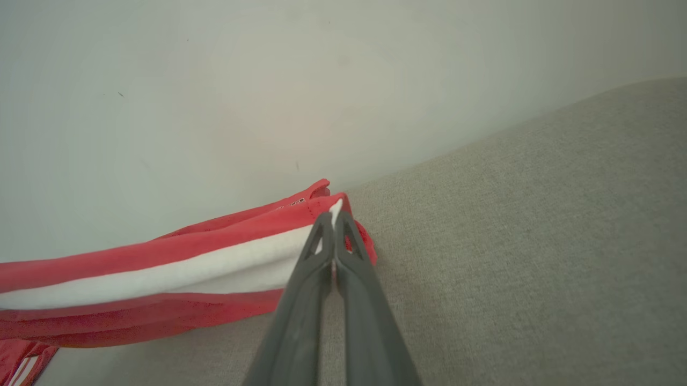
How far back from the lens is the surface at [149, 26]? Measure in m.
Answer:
Roughly 0.360 m from the viewpoint.
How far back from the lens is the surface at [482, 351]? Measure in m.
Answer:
Roughly 0.141 m from the viewpoint.
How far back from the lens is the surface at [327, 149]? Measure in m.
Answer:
Roughly 0.459 m from the viewpoint.
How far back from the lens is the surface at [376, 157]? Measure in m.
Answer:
Roughly 0.460 m from the viewpoint.
